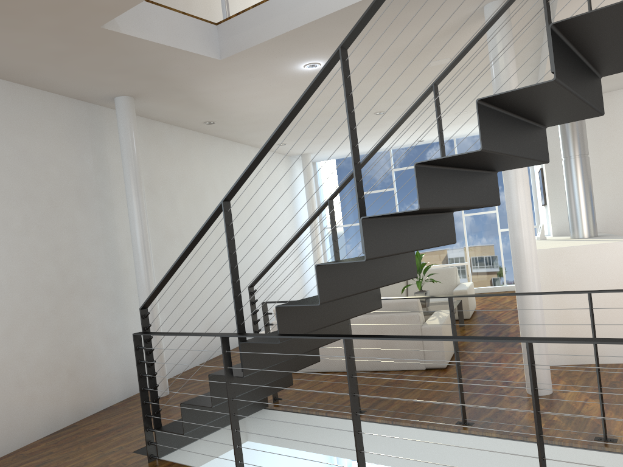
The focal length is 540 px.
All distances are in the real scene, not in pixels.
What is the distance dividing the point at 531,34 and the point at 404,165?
15.4 feet

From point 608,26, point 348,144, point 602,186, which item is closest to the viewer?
point 608,26

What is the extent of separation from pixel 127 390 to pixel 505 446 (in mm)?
2985

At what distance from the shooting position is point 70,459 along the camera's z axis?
3.12m

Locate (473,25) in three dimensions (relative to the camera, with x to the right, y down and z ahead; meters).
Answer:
(1.08, -1.49, 3.61)

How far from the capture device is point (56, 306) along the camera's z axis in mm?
3812

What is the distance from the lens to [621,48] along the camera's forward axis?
1.96 meters

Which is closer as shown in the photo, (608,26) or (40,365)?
(608,26)

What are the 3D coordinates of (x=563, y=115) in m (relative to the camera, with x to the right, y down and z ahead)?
(1.05, -0.55, 2.24)

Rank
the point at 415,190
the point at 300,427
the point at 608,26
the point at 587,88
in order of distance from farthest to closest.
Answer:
the point at 415,190
the point at 300,427
the point at 587,88
the point at 608,26

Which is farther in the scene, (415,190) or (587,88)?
(415,190)

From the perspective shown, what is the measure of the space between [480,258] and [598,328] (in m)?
4.57

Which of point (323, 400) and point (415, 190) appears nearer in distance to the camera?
point (323, 400)

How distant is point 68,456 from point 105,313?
4.26 ft

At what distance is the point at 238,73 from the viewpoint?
4045mm

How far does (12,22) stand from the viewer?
2805mm

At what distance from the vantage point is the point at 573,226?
4.77 meters

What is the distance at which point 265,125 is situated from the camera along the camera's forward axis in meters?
5.88

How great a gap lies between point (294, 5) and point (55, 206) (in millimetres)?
2193

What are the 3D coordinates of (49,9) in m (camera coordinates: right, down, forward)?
(-1.32, -1.20, 2.71)

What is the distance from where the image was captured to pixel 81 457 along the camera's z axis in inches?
123

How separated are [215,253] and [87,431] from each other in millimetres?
2593

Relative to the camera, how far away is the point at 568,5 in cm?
292
